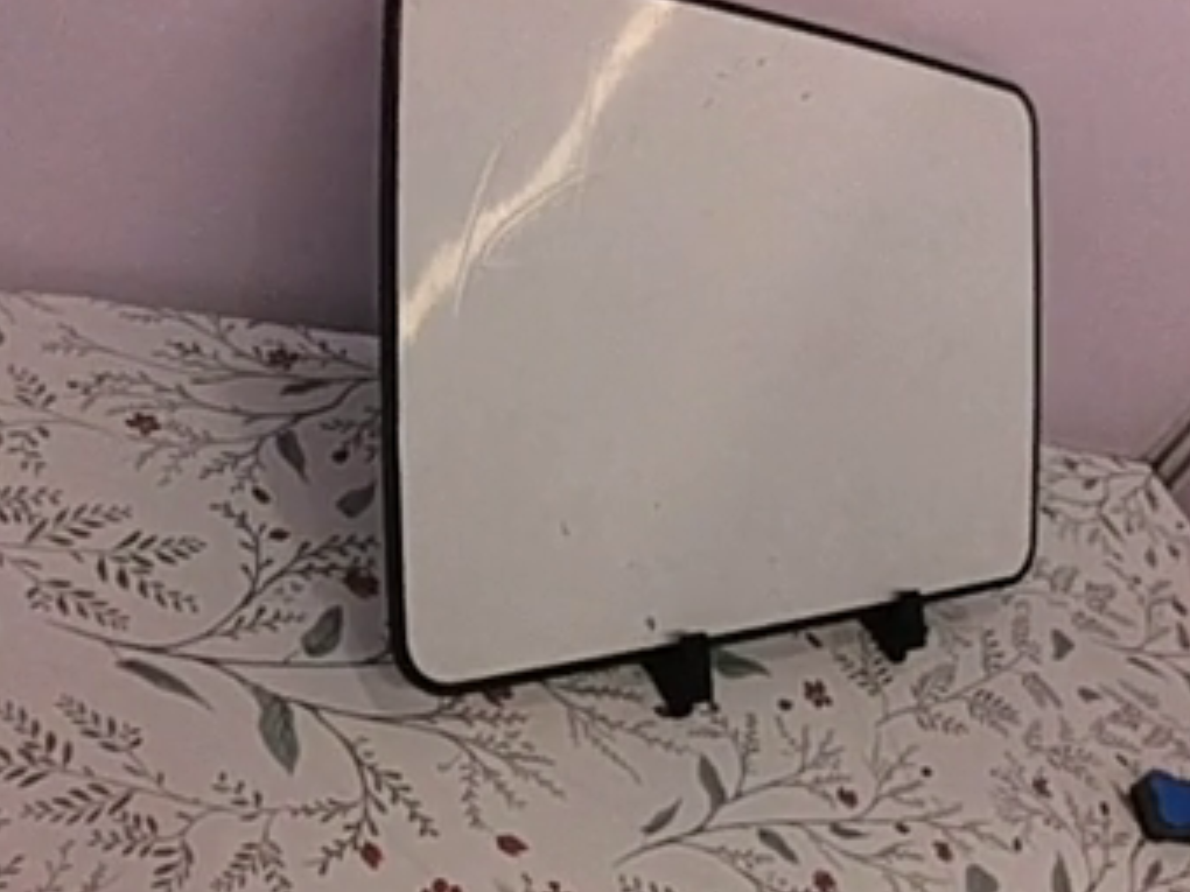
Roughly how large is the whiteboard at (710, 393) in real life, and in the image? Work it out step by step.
Physical size ≈ 28.6 cm
Edges: (710, 5), (710, 634)
Size in pixels = 634 − 5 = 629 px
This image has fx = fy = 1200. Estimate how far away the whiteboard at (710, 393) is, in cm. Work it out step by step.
Distance from the camera = focal length × physical size ÷ size in pixels = 1200 × 28.6 ÷ 629 = 54.6 cm
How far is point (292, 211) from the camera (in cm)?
56.4
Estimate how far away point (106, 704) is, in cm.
40.2
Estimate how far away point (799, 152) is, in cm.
54.5
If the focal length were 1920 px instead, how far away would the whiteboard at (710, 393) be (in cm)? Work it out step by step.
Distance from the camera = focal length × physical size ÷ size in pixels = 1920 × 28.6 ÷ 629 = 87.3 cm
